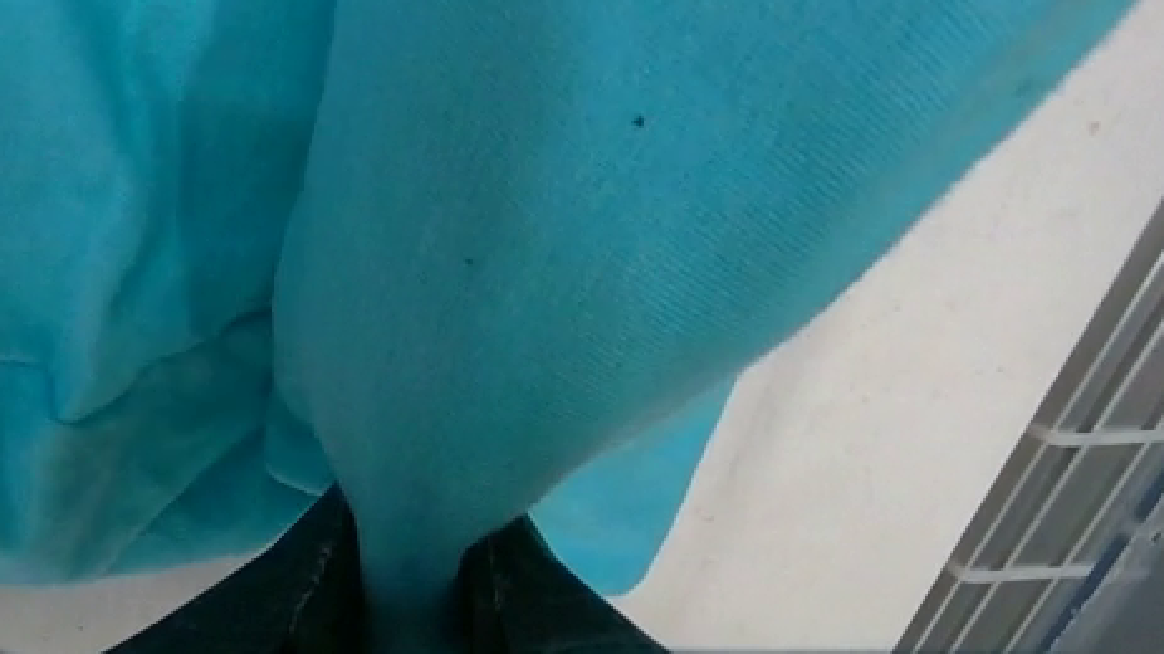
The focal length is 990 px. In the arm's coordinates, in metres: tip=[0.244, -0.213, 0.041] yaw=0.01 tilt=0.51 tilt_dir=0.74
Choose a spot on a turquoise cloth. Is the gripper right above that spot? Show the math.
Turquoise cloth: pixel (179, 154)
Where the gripper would land: (423, 502)
Gap right in the picture ≈ -0.025 m
Gap up in the picture ≈ 0.051 m
Picture right, in the arm's axes = (cos(yaw), sin(yaw)) = (cos(0.01), sin(0.01)) = (1.000, 0.010)
Picture up, in the arm's axes = (-sin(yaw), cos(yaw)) = (-0.010, 1.000)
Move = gap right · picture right + gap up · picture up = -0.025 · (1.000, 0.010) + 0.051 · (-0.010, 1.000) = (-0.026, 0.051) m
New position = tip + move = (0.244, -0.213) + (-0.026, 0.051) = (0.218, -0.162) m
Length of the move = √((-0.026)² + 0.051²) = 0.057 m
Lined up (within 0.02 m)? 0.057 ≥ 0.02, so no
